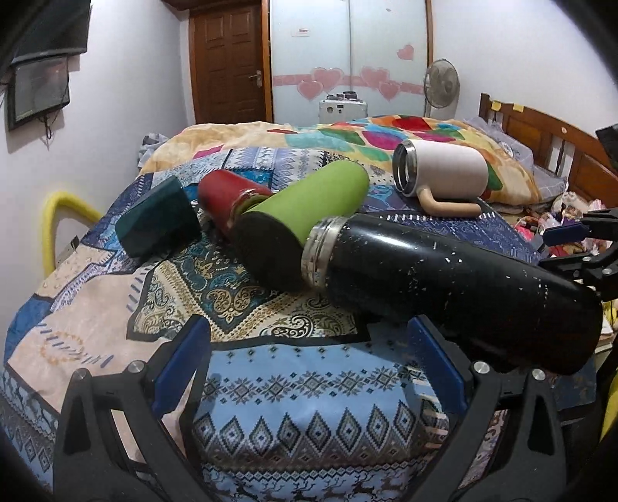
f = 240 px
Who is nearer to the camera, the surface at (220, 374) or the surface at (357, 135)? The surface at (220, 374)
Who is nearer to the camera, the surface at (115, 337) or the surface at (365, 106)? The surface at (115, 337)
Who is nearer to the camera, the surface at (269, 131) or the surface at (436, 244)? The surface at (436, 244)
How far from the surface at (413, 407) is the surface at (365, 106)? About 186.0cm
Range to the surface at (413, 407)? About 9.3cm
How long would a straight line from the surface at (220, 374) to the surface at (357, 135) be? About 76.9cm
